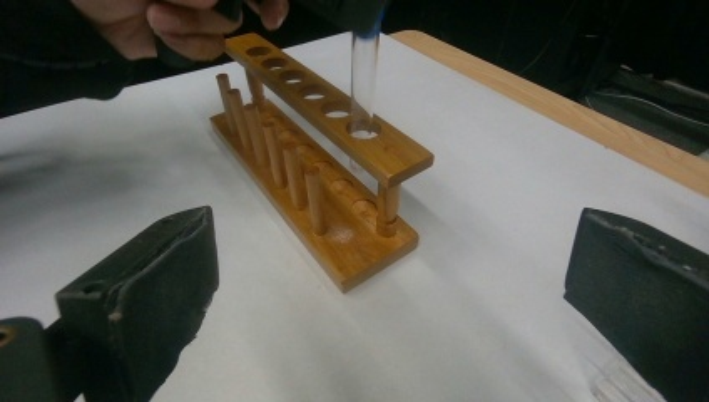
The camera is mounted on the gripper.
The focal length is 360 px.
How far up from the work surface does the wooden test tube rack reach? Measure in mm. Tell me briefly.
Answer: It stands 86 mm high.
